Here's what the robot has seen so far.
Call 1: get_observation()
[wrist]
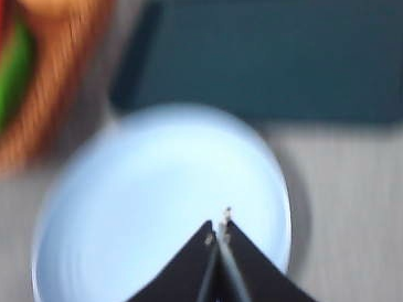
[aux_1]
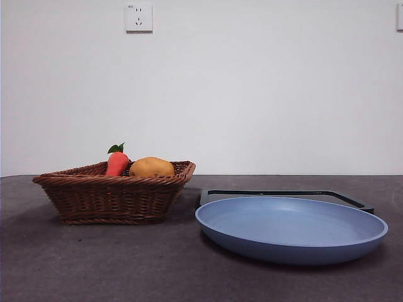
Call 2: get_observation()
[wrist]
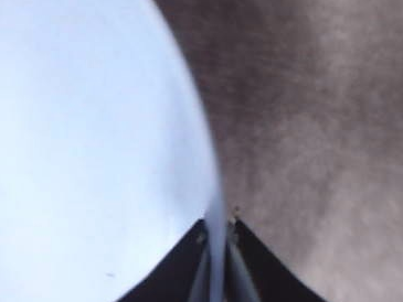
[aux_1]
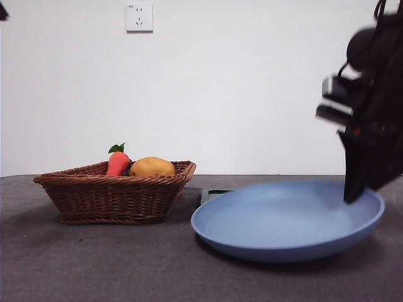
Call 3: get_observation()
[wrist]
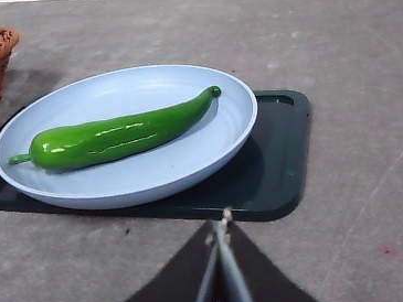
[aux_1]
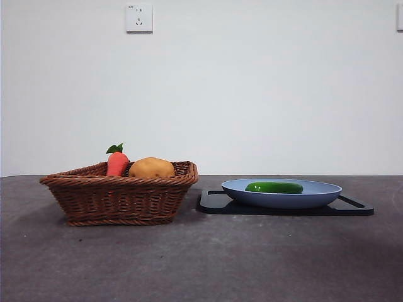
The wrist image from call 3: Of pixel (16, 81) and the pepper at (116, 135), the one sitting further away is pixel (16, 81).
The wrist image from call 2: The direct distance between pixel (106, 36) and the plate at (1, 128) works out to 6 cm.
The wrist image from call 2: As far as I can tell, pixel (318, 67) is 15 cm from the camera.
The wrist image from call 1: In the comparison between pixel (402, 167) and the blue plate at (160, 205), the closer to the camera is pixel (402, 167).
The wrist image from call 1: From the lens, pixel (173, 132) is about 41 cm away.
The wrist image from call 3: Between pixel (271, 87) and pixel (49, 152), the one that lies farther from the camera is pixel (271, 87).
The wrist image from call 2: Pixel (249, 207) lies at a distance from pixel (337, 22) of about 7 cm.
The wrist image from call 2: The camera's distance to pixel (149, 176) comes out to 15 cm.
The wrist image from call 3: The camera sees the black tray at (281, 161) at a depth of 36 cm.
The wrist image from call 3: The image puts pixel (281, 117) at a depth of 41 cm.
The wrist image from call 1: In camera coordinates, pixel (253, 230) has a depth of 36 cm.
